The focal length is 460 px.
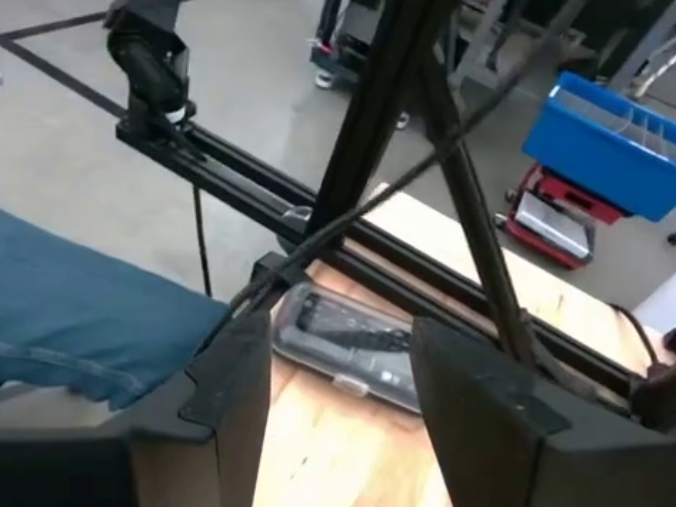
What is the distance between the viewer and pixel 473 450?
78mm

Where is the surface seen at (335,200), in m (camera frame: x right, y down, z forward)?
(-0.004, -0.049, 0.435)

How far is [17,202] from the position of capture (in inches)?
51.23

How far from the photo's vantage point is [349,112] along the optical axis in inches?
15.02

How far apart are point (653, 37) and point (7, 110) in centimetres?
234.7

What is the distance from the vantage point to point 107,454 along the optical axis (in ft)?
0.109

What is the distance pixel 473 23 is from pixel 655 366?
6.910 ft

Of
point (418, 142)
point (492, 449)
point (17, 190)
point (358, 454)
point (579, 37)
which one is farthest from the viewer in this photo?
point (579, 37)

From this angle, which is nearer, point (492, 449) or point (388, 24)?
point (492, 449)

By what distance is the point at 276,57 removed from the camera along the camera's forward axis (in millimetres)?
2443

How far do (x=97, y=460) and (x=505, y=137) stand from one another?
275.9 cm

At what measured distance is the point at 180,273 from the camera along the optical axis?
4.304 feet

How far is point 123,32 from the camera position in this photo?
0.425 meters

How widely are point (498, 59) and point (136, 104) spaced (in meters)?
2.229

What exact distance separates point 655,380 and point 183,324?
45.6 cm

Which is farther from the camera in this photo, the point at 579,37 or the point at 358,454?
the point at 579,37

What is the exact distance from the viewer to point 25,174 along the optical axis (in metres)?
1.381

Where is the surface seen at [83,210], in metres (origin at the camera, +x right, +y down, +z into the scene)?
(-0.784, -0.132, 1.358)

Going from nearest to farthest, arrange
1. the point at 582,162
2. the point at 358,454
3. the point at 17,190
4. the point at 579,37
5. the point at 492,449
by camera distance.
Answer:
the point at 492,449
the point at 358,454
the point at 17,190
the point at 582,162
the point at 579,37

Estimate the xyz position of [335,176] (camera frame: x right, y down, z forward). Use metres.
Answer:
(-0.004, -0.070, 0.420)

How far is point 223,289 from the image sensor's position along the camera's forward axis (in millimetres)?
1323

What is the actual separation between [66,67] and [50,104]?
0.297 m

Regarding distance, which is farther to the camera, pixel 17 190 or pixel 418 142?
pixel 418 142
